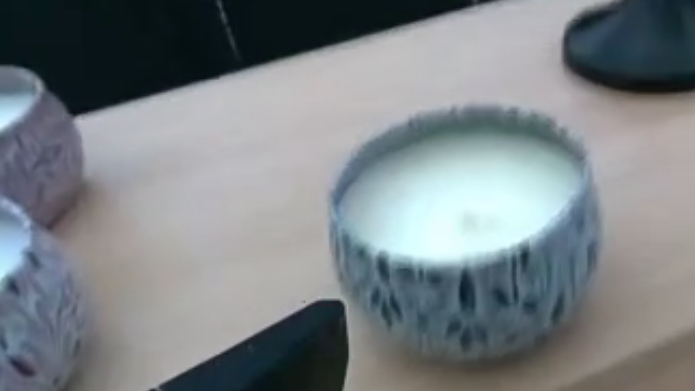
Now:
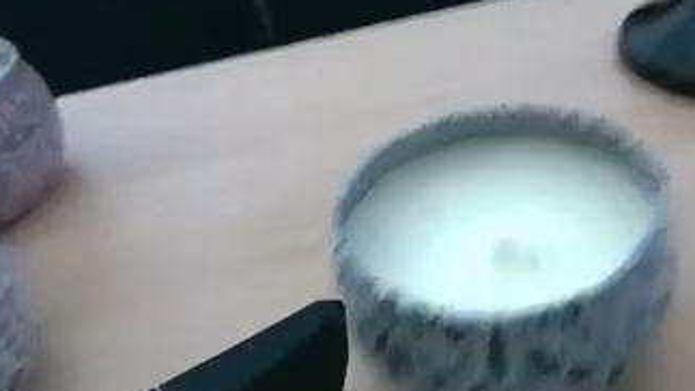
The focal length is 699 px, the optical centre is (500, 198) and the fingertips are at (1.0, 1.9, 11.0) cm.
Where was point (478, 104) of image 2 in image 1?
[438, 105]
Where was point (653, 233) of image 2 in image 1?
[580, 194]
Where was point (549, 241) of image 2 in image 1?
[503, 210]
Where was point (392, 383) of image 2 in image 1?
[386, 328]
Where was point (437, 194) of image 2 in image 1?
[411, 180]
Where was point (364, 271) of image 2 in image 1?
[358, 239]
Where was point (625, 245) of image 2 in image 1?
[559, 205]
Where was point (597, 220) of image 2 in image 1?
[539, 190]
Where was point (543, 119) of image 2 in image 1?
[491, 115]
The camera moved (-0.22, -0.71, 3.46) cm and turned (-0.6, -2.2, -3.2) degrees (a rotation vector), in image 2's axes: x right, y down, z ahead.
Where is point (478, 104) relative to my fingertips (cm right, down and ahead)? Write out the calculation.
Same point in image 1: (438, 105)
Lens distortion: small
With the camera's turn undone = (438, 105) rotated by (0.6, 2.2, 3.2) degrees = (470, 95)
Disparity in y = 95 − 104 = -9 px, too small to triangulate
Estimated depth ≈ 21.7 cm
Right of the camera = (x − centre x) × depth / focal length = (478 − 500) × 21.7 / 699 = -0.7 cm
Down from the camera = (y − centre y) × depth / focal length = (104 − 198) × 21.7 / 699 = -2.9 cm
From the fingertips = (right, down, depth) − fingertips = (-0.7, -2.9, 21.7) − (1.0, 1.9, 11.0) = (-1.7, -4.8, 10.7) cm
Would closing now pinch that exact spot? no
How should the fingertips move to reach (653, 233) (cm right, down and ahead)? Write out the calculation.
Same point in image 1: (580, 194)
Lens distortion: small
With the camera's turn undone = (580, 194) rotated by (0.6, 2.2, 3.2) degrees = (608, 192)
Disparity in x = 608 − 653 = -45 px
Pixels from centre = 608 − 500 = 108 px
Depth = (focal length × move right − pixels from centre × move ahead) / disparity = (699 × (-0.22) − 108 × 3.46) / (-45) = (-153.78 − 373.68) / (-45) = -527.46 / (-45) = 11.7 cm
Right of the camera = (x − centre x) × depth / focal length = (653 − 500) × 11.7 / 699 = 2.6 cm
Down from the camera = (y − centre y) × depth / focal length = (233 − 198) × 11.7 / 699 = 0.6 cm
From the fingertips = (right, down, depth) − fingertips = (2.6, 0.6, 11.7) − (1.0, 1.9, 11.0) = (1.6, -1.3, 0.7) cm
Would closing now pinch that exact spot? maybe
